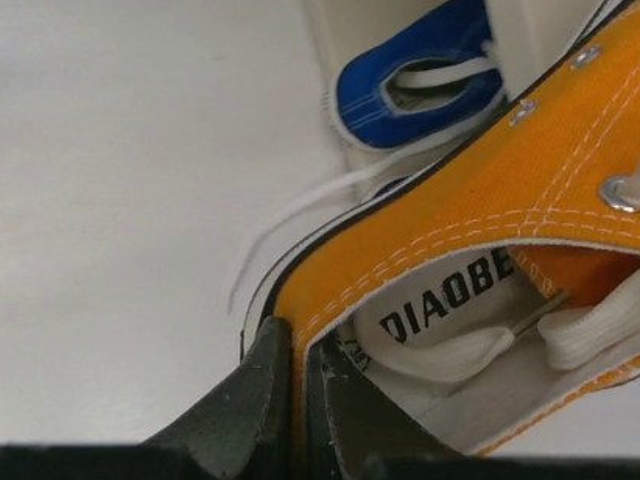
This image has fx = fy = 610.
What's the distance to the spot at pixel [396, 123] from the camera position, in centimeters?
37.9 centimeters
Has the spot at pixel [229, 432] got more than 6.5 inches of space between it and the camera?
no
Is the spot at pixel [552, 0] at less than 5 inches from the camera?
no
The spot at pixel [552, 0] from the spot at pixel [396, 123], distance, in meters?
0.147 meters
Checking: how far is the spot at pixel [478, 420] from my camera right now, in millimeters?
146 millimeters
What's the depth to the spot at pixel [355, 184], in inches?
17.3 inches
